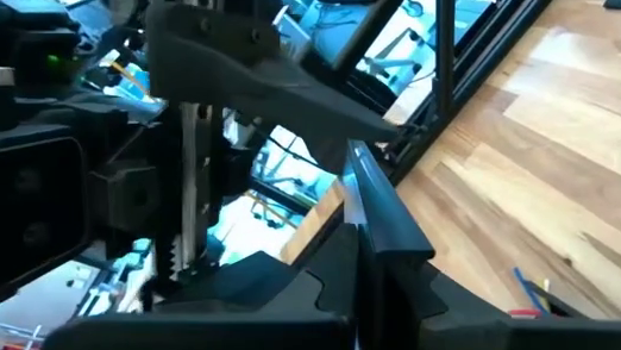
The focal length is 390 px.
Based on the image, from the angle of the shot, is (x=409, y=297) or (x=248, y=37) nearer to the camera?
(x=409, y=297)

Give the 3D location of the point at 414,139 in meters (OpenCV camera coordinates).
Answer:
(0.168, -0.057, 0.617)

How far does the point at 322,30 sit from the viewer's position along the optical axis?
1076 millimetres

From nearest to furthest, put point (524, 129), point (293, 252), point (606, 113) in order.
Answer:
point (606, 113)
point (524, 129)
point (293, 252)

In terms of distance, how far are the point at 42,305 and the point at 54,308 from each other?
8.3 cm

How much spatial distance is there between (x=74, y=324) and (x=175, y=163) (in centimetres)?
14.2

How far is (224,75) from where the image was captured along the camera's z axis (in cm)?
14.4

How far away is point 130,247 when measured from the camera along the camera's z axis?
0.560 ft

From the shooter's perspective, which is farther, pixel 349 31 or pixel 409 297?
pixel 349 31

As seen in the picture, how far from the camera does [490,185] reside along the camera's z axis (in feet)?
1.558

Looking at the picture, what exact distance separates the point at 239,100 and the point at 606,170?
389mm

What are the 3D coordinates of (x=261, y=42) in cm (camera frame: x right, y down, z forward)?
(-2.0, -5.3, 15.5)

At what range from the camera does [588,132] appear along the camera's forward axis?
400 millimetres

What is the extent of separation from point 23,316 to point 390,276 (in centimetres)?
360.9

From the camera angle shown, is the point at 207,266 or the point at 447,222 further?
the point at 447,222

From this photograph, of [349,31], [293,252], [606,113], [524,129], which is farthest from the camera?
[349,31]

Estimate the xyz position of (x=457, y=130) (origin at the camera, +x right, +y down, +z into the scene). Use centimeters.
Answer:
(22.2, -6.7, 57.2)

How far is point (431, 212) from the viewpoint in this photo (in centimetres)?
53.8

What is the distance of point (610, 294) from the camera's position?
31.7 centimetres

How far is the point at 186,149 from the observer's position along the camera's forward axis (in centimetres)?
16.9

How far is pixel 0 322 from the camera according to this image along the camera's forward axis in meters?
2.758

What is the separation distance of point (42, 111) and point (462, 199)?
0.473m

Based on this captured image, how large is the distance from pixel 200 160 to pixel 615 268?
1.181ft
